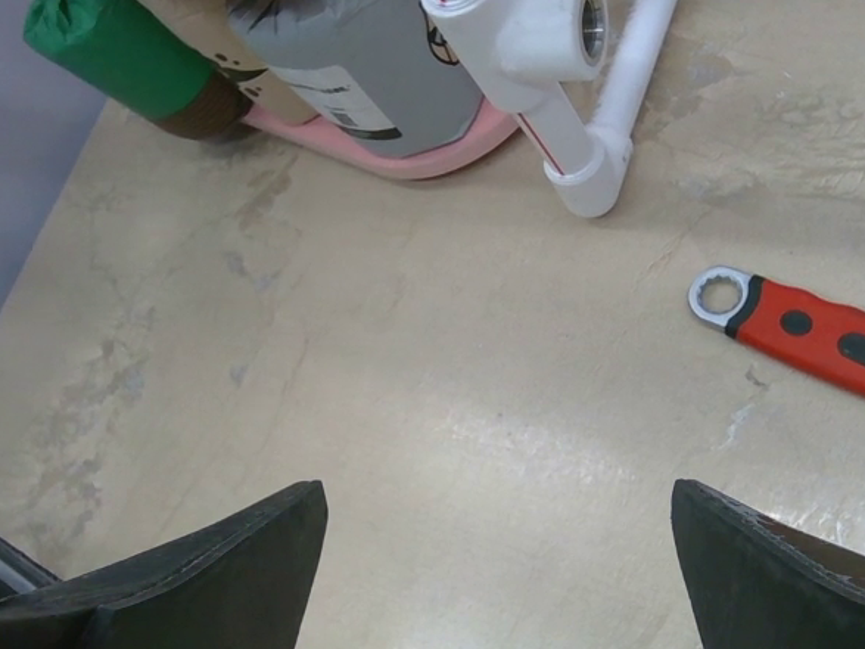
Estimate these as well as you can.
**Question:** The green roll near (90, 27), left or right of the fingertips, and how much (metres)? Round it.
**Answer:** 0.26 m left

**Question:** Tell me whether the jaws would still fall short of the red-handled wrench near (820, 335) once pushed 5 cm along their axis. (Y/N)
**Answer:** Y

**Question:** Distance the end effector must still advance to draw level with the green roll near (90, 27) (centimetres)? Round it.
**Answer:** 35 cm

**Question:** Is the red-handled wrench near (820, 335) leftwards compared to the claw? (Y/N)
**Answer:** N

